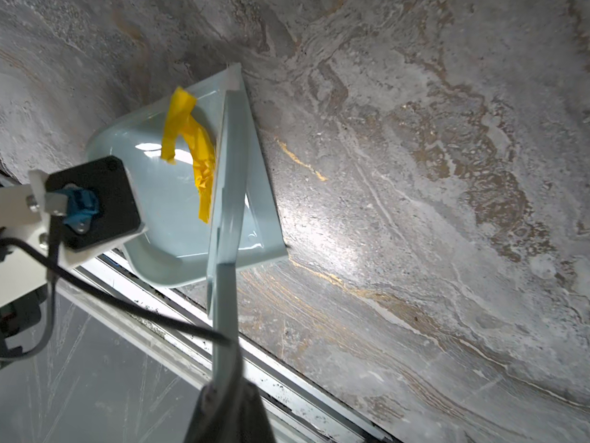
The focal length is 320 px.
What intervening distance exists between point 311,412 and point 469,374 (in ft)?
0.44

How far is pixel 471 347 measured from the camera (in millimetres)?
261

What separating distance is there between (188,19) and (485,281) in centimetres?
25.2

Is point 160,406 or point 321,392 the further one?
point 160,406

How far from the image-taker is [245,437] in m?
0.07

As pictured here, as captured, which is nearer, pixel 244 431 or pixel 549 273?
pixel 244 431

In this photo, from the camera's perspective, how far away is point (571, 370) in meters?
0.26

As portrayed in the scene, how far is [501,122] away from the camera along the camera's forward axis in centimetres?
20.4

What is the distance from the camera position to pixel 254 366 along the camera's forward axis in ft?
0.98

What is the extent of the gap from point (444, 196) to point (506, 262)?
0.186ft

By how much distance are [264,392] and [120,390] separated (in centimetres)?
17.6

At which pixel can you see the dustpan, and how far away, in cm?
[164,231], 23.5 cm

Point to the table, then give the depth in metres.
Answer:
(429, 240), 0.234 metres

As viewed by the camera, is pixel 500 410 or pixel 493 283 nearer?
pixel 493 283

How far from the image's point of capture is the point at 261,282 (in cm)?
26.3

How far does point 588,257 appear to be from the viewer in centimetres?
22.8

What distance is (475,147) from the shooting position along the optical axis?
0.21 meters

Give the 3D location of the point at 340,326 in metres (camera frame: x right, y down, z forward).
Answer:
(0.033, 0.079, 0.269)

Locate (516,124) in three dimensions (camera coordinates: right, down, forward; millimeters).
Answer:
(116, -50, 204)
